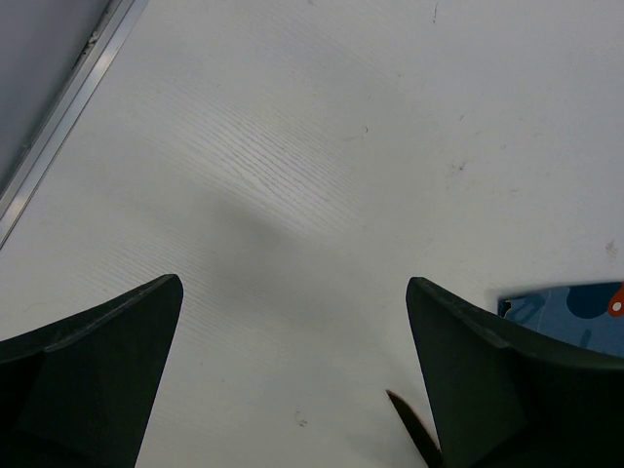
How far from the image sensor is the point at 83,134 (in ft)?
0.933

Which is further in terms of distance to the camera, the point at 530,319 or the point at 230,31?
the point at 530,319

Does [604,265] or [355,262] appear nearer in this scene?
[355,262]

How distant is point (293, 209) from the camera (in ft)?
1.049

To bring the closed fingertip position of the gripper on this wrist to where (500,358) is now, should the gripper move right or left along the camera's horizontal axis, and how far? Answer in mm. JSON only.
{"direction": "right", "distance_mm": 45}

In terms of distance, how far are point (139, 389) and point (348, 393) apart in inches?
10.71

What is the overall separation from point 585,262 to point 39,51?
1.664 feet

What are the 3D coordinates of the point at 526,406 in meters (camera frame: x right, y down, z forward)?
(0.040, 0.031, 0.069)

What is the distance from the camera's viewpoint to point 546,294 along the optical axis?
14.55 inches

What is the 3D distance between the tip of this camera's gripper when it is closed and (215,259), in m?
0.179

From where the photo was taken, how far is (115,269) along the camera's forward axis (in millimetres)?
301

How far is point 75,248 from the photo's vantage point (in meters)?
0.294

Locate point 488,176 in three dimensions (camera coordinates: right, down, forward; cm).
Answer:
(16.6, -5.8, 34.8)

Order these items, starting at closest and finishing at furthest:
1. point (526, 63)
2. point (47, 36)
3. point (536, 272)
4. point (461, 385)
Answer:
point (461, 385)
point (47, 36)
point (526, 63)
point (536, 272)

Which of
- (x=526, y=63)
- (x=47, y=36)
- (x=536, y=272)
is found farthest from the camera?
(x=536, y=272)

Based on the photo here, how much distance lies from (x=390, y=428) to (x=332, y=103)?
30.4cm

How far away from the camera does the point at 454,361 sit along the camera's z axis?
10.2cm

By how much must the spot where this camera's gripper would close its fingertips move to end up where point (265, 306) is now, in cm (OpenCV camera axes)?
(-3.1, 4.0, 17.8)

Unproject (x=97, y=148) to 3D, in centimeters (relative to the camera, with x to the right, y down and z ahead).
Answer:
(-16.0, -7.0, 28.7)

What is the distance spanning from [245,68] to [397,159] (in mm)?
146

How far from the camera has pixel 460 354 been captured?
0.323 ft

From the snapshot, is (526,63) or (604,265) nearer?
(526,63)

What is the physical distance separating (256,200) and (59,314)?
18.0cm

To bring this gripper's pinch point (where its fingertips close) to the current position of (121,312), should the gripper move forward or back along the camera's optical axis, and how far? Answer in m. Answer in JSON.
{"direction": "back", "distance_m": 0.047}

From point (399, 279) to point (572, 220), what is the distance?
18.8 centimetres

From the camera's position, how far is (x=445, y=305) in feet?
0.359

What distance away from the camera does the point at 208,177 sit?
0.304 meters
